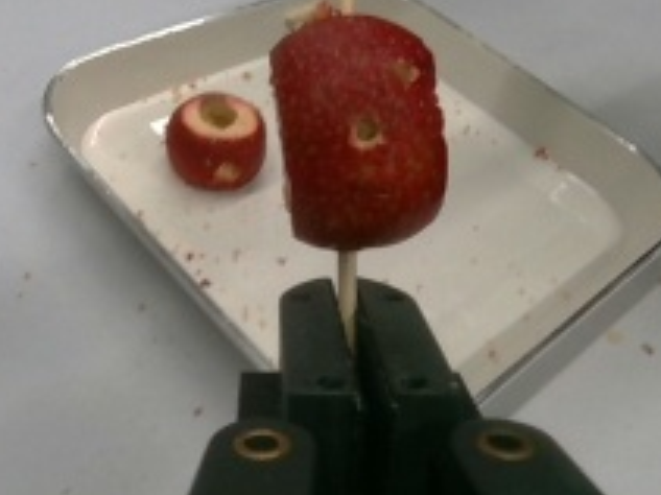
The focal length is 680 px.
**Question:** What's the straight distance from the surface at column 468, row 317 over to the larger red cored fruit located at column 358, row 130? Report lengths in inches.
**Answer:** The estimated distance from the larger red cored fruit located at column 358, row 130 to the surface at column 468, row 317 is 4.8 inches.

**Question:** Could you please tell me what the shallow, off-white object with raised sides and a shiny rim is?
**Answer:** A tray

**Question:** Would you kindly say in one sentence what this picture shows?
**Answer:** A dark gripper is holding up a red, fruit-like piece on a stick in front of a white tray that contains another red piece and some crumbs.

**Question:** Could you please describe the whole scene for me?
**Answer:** A dark gripper holds a thin wooden stick with a red, fruit-like piece on it that has small holes in its skin. Behind it, a smaller round red piece with a hollowed top sits in a shallow white tray with a metallic-looking rim. Small reddish and tan crumbs are scattered over the tray and the pale surface around it.

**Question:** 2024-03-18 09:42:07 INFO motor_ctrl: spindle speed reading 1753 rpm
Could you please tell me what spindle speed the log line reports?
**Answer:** 1753 rpm

